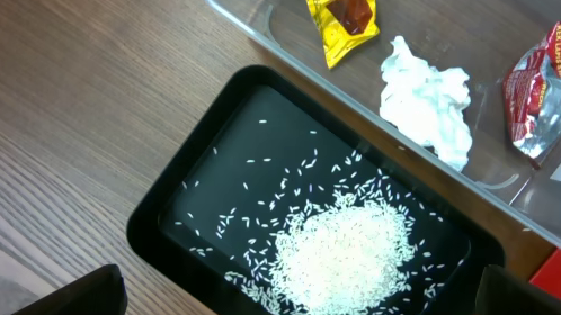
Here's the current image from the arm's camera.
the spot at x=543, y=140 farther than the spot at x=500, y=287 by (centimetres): 19.5
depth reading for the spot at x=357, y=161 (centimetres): 32.5
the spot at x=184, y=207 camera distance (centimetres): 34.2
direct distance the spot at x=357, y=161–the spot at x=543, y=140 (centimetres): 15.0
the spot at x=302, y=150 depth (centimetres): 32.9
